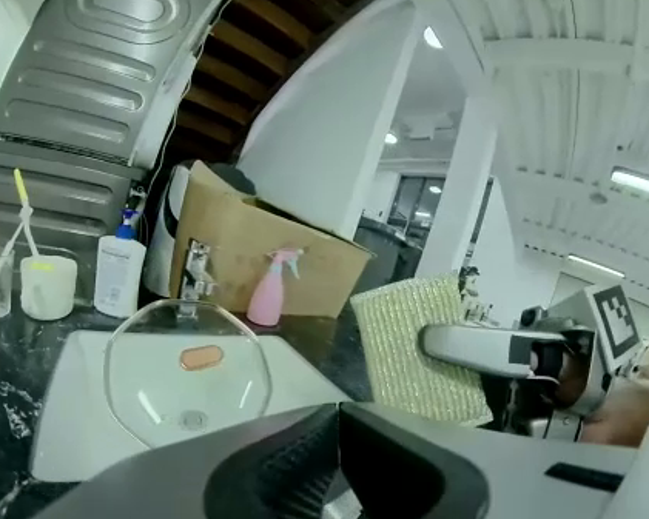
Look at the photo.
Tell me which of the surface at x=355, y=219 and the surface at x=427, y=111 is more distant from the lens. the surface at x=427, y=111
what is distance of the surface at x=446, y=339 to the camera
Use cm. 14.2 centimeters
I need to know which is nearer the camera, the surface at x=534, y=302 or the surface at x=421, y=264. the surface at x=421, y=264
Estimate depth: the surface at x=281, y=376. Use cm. 42.8 centimeters
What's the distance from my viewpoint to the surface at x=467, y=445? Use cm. 5.1 centimeters
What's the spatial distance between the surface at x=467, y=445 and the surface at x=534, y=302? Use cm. 675.4 centimeters
